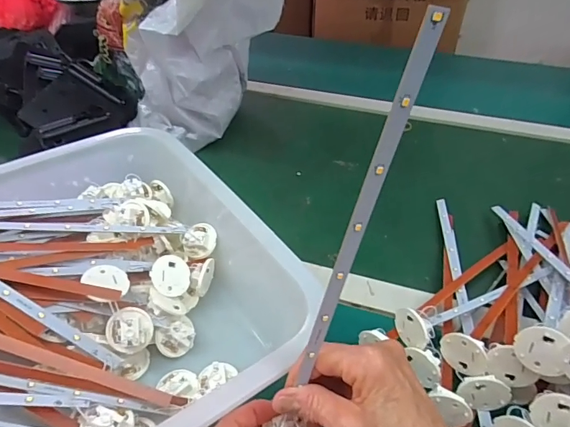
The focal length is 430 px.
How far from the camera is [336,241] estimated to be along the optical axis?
1.727 feet

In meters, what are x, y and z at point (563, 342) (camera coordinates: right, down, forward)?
(0.196, 0.091, 0.306)

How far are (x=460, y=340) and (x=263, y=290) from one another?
0.185 m

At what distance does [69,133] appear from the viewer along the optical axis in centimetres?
61.5

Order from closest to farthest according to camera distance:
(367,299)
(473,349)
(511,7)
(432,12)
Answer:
(432,12) < (473,349) < (367,299) < (511,7)

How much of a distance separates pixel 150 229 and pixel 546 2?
6.471 feet

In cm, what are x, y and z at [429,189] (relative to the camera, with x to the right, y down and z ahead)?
(20.8, -3.4, 62.4)

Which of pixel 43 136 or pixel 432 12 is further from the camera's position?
pixel 43 136

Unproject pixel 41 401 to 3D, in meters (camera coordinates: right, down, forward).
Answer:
(-0.175, 0.135, 0.305)

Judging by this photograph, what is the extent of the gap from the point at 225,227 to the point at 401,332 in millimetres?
198

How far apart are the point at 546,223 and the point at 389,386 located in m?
0.396

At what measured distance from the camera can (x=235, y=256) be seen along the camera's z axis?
0.443 m

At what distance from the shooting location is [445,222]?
54.1 cm

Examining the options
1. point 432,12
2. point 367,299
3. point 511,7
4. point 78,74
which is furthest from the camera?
point 511,7

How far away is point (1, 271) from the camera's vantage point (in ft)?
1.140

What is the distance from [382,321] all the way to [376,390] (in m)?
0.198

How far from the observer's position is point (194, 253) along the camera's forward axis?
44.6 cm

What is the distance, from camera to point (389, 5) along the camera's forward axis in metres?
1.828

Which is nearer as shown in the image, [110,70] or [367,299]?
[367,299]

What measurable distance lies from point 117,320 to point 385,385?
22.8 centimetres

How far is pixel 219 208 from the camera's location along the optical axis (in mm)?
444

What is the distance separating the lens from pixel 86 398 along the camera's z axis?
0.321 meters

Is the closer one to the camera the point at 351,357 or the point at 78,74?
the point at 351,357
